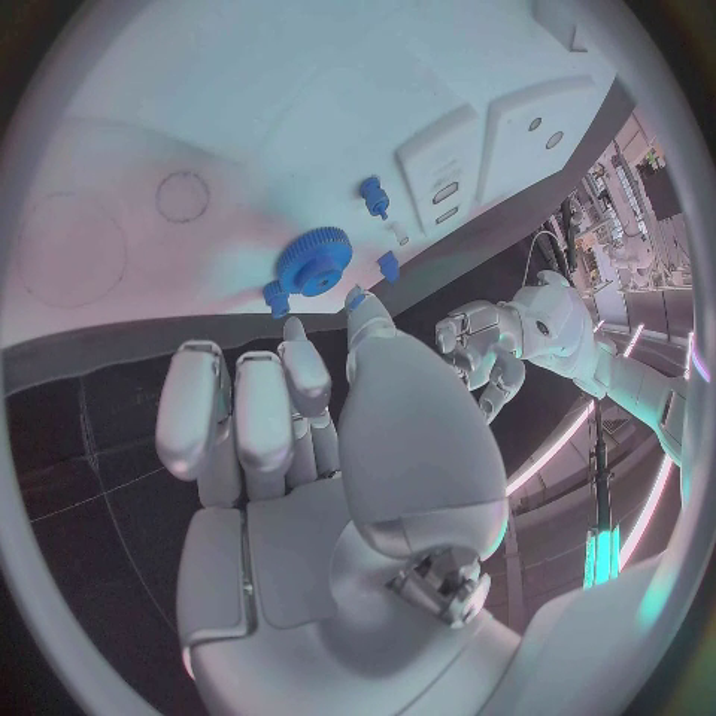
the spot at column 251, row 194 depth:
8 centimeters.
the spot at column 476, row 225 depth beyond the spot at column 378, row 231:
7 centimeters.
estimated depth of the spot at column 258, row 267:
14 centimeters.
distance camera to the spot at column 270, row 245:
12 centimeters.
